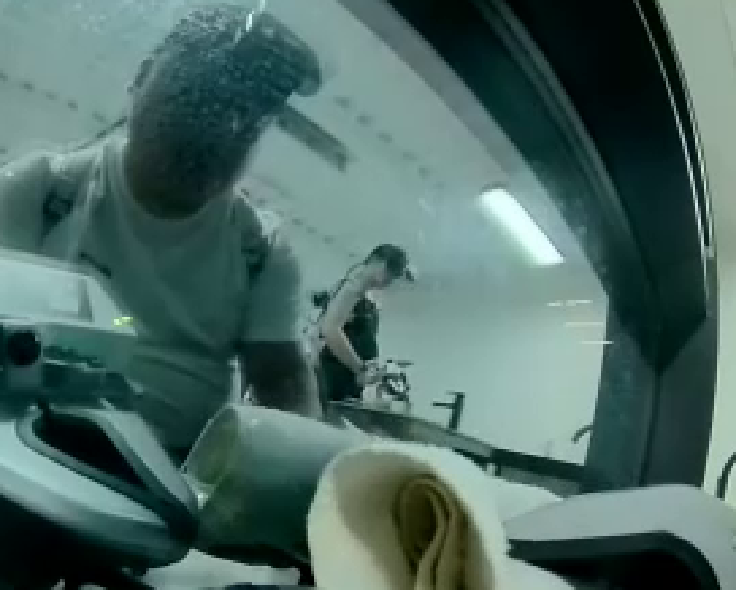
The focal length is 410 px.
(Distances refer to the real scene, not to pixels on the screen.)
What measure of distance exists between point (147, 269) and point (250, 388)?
237 millimetres

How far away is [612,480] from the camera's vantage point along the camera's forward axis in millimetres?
577

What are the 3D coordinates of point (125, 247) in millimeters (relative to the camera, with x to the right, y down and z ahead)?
(-299, -73, 467)

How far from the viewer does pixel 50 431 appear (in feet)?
0.43

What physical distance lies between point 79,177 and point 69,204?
0.127 ft

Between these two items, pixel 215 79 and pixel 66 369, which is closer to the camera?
pixel 66 369

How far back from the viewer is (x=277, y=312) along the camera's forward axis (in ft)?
1.97

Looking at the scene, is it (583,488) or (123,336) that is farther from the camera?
(583,488)

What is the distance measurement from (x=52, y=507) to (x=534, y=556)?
0.572 ft

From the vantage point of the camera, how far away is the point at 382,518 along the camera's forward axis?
11.1 centimetres

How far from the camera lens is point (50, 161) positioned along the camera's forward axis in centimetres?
40.8

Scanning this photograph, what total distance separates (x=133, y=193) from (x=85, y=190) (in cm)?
6.1

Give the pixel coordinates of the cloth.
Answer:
(428, 531)

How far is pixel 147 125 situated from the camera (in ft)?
1.45

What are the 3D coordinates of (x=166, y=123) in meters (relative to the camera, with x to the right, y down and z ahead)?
(-0.220, -0.211, 0.440)

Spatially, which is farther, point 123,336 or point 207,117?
point 207,117

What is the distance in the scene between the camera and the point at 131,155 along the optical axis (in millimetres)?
458

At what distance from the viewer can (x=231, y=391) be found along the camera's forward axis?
1.879ft
